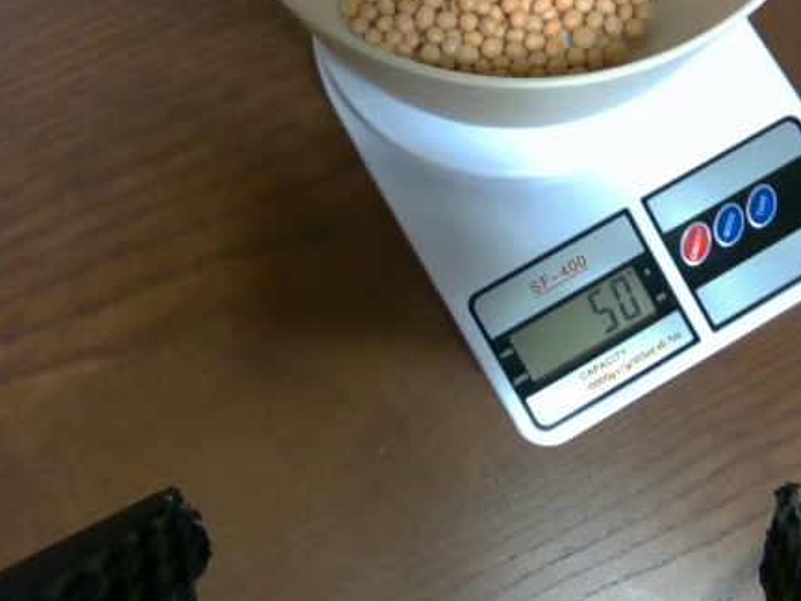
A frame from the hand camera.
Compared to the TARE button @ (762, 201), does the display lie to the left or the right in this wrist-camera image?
left
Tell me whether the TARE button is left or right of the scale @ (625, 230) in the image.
right
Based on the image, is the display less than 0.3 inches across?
nope
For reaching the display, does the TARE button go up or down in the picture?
down
